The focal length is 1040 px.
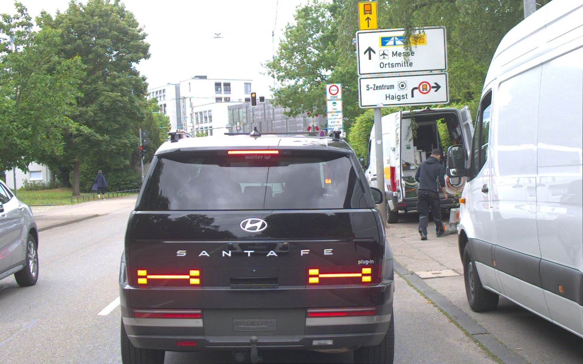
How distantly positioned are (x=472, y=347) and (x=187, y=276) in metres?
3.23

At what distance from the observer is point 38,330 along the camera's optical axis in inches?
377

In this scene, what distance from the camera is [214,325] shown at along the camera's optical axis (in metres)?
6.21

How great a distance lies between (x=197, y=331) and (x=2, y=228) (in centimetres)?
582

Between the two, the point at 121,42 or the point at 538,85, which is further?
the point at 121,42

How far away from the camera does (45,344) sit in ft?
29.3

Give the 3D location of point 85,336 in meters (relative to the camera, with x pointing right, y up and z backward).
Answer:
(-1.80, -1.39, -9.18)

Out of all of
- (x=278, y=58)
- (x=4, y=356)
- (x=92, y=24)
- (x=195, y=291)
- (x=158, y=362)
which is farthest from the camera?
(x=278, y=58)

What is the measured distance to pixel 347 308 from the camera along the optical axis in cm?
645

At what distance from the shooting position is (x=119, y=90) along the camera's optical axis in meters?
58.9

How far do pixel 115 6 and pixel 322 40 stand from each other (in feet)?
42.6

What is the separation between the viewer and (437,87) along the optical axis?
23170 millimetres

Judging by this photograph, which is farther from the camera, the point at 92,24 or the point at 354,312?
the point at 92,24

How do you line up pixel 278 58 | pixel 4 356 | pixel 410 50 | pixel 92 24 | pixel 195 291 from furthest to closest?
pixel 278 58 > pixel 92 24 > pixel 410 50 > pixel 4 356 > pixel 195 291

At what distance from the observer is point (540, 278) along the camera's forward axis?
7452 mm

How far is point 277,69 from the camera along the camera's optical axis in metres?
63.1

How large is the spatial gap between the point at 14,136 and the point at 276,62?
99.7 ft

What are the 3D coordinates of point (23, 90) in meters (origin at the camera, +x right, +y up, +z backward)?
(-9.31, 3.06, -36.45)

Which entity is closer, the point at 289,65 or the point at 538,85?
the point at 538,85

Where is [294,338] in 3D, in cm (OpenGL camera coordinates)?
(3, -101, -663)

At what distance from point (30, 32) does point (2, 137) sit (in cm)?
440

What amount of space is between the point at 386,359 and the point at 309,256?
1.11 m

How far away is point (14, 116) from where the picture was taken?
3294 centimetres
